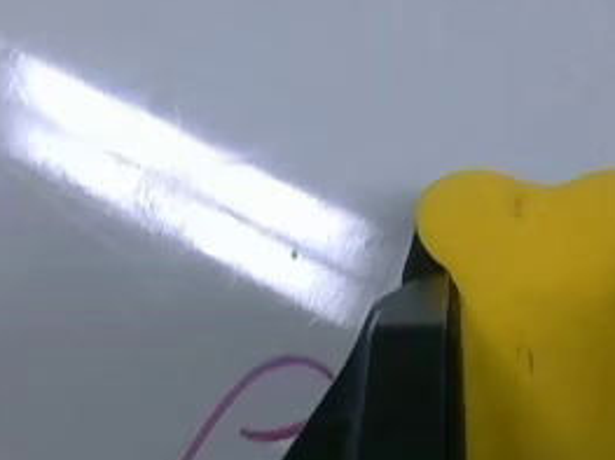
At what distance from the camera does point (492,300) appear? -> 0.099 m.
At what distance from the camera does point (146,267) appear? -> 0.143 m.
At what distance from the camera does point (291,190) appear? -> 0.142 m.
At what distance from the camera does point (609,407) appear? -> 0.092 m.
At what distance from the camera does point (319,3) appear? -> 0.147 m.
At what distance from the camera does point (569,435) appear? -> 0.092 m.
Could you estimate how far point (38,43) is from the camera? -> 0.154 m.
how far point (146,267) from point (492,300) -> 0.062 m.
